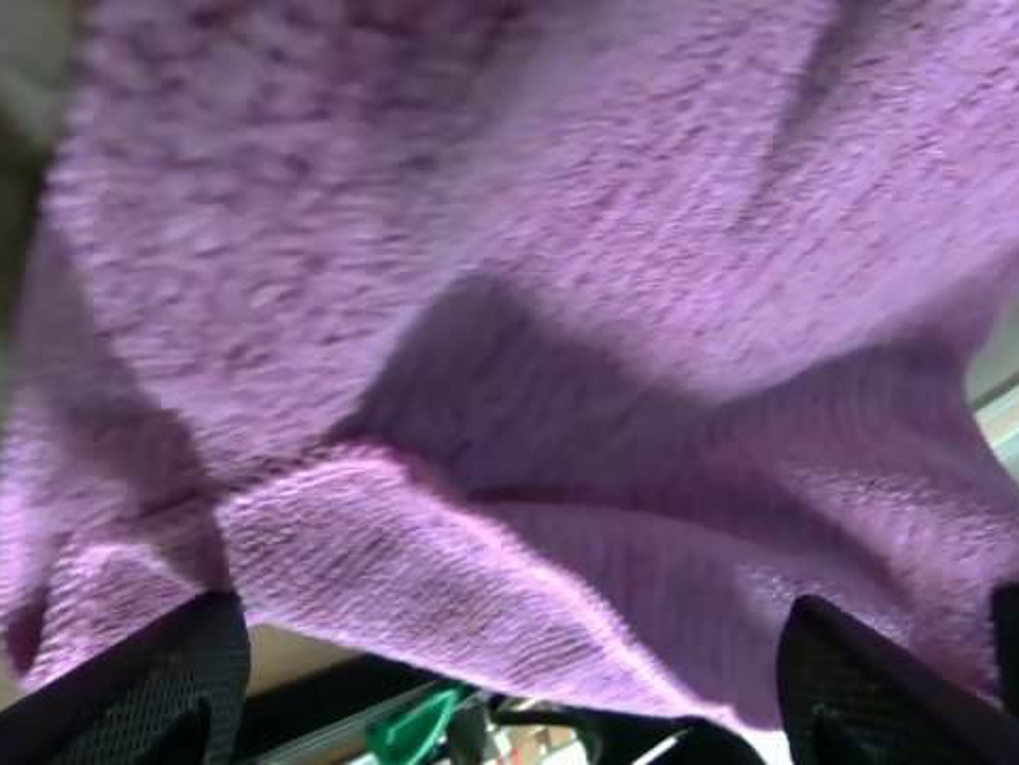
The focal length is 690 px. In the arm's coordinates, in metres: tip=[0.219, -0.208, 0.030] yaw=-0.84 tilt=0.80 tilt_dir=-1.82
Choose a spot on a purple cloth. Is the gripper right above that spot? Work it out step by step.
Purple cloth: at (523, 283)
Spot straight below the gripper: (397, 436)
Error right in the picture ≈ 0.026 m
Error up in the picture ≈ 0.014 m
Picture right, in the arm's axes = (cos(yaw), sin(yaw)) = (cos(-0.84), sin(-0.84)) = (0.667, -0.745)
Picture up, in the arm's axes = (-sin(yaw), cos(yaw)) = (0.745, 0.667)
Move = error right · picture right + error up · picture up = 0.026 · (0.667, -0.745) + 0.014 · (0.745, 0.667) = (0.028, -0.010) m
New position = tip + move = (0.219, -0.208) + (0.028, -0.010) = (0.247, -0.218) m
Length of the move = √(0.028² + (-0.010)²) = 0.030 m
Lined up (within 0.02 m)? 0.030 ≥ 0.02, so no
